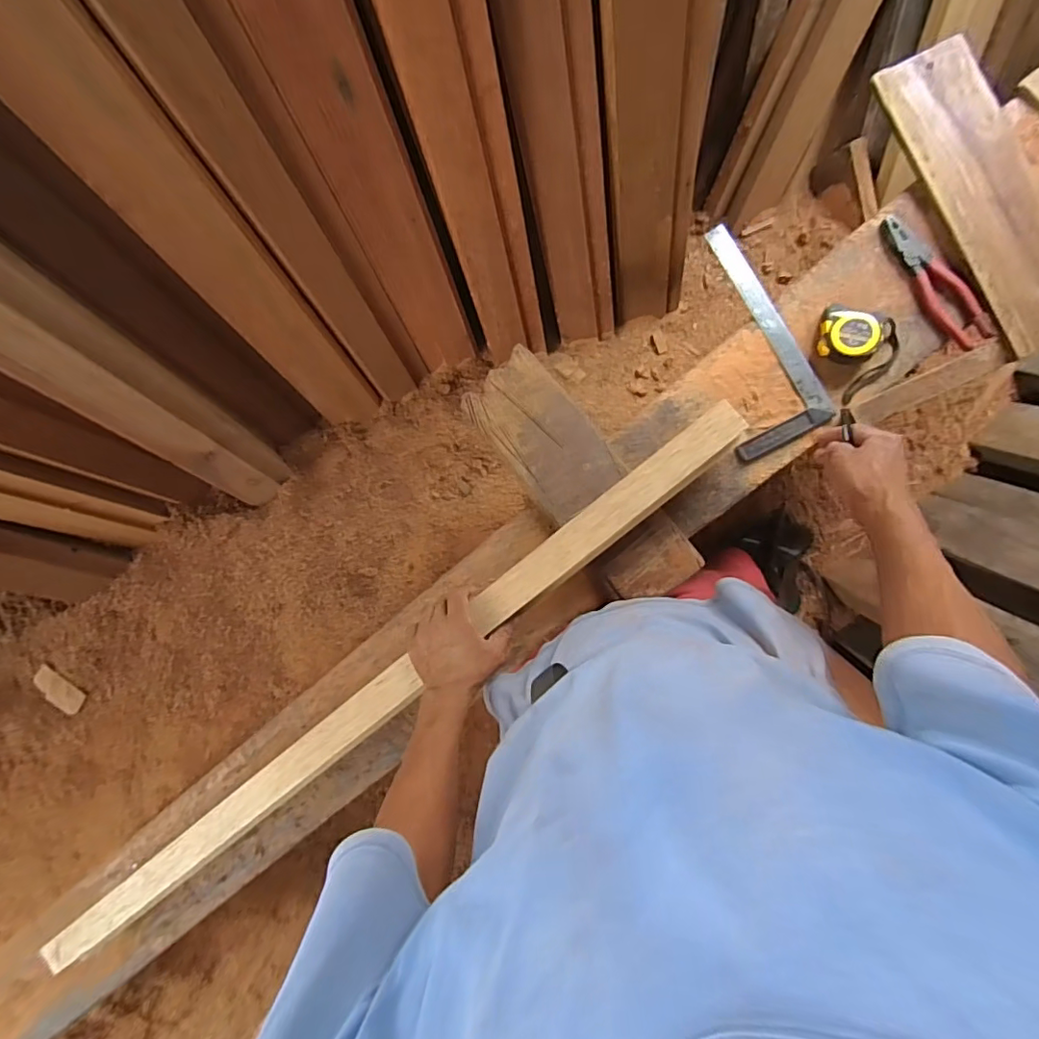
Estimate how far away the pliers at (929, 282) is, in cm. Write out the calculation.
Edge pixels: (889, 213), (976, 345)
Physical size across the view: about 20.3 cm
Size in pixels = sqrt((976 - 889)^2 + (345 - 213)^2) = 158 px
Focal length: about 540 px
Distance = focal length * physical size / size in pixels = 540 * 20.3 / 158 = 69.4 cm
